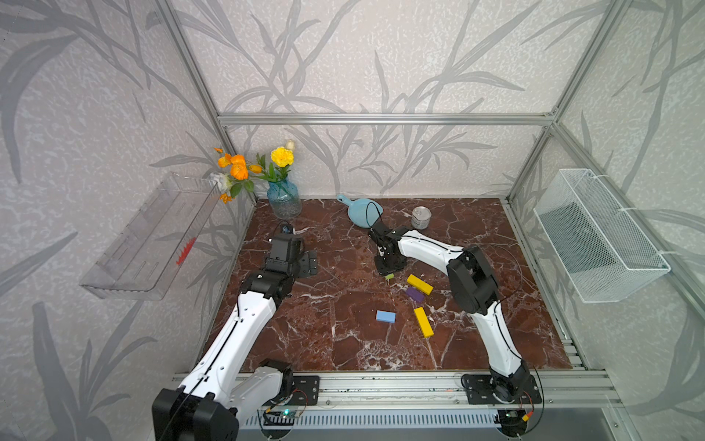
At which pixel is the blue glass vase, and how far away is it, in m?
(284, 198), 1.073 m
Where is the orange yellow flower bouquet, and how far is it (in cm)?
(242, 175), 80.9 cm
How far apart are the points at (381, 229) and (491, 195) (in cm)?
71.5
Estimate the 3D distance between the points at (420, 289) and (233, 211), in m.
0.812
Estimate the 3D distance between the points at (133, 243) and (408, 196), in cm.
97.7
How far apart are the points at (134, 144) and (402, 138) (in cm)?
81.4
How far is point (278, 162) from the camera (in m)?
0.916
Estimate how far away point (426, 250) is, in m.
0.658
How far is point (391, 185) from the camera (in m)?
1.229
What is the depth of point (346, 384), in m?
0.774
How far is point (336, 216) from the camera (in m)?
1.167
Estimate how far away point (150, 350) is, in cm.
70.5
